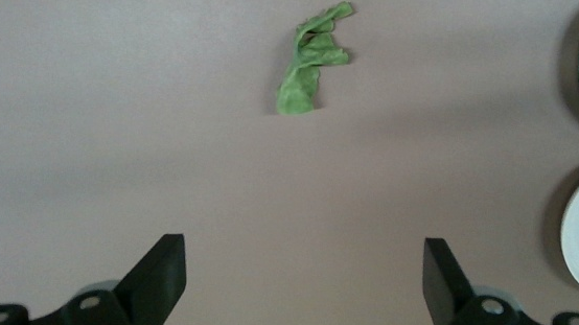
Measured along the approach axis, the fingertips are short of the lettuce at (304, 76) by 29 cm.
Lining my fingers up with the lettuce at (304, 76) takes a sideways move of 2 cm left.
